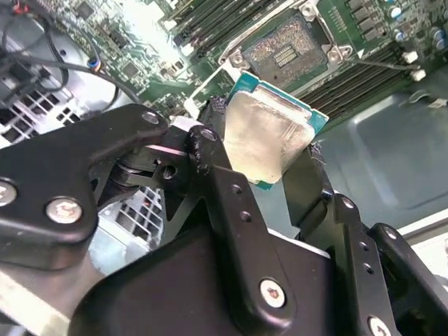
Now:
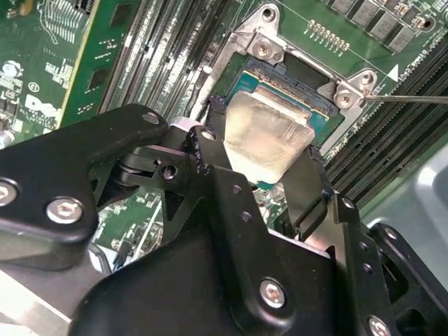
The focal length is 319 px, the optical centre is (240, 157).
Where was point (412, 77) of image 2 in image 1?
[368, 59]
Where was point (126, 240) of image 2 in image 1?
[156, 105]
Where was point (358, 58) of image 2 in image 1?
[347, 37]
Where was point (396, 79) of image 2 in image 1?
[360, 57]
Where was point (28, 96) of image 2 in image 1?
out of view
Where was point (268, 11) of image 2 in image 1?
out of view
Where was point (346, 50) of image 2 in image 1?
[343, 30]
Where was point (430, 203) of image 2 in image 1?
[353, 133]
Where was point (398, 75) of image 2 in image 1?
[362, 55]
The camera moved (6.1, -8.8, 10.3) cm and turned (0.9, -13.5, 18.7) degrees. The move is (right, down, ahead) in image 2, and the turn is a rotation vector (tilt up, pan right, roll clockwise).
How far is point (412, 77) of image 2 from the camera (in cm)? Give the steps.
In image 1: (368, 59)
Lens distortion: small
With the camera's turn undone = (368, 59) rotated by (-0.9, 13.5, -18.7) degrees = (419, 0)
Disparity in y = 0 - 77 = -77 px
Pixels from centre = 0 - 157 = -157 px
Depth = (focal length * move down - pixels from centre * move ahead) / disparity = (319 * (-8.8) - (-157) * 10.3) / (-77) = (-2807.2 - (-1617.1)) / (-77) = -1190.1 / (-77) = 15.5 cm
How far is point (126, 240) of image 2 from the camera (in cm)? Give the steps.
In image 1: (156, 105)
Lens distortion: small
With the camera's turn undone = (156, 105) rotated by (-0.9, 13.5, -18.7) degrees = (221, 129)
Disparity in y = 129 - 240 = -111 px
Pixels from centre = 129 - 157 = -28 px
Depth = (focal length * move down - pixels from centre * move ahead) / disparity = (319 * (-8.8) - (-28) * 10.3) / (-111) = (-2807.2 - (-288.4)) / (-111) = -2518.8 / (-111) = 22.7 cm
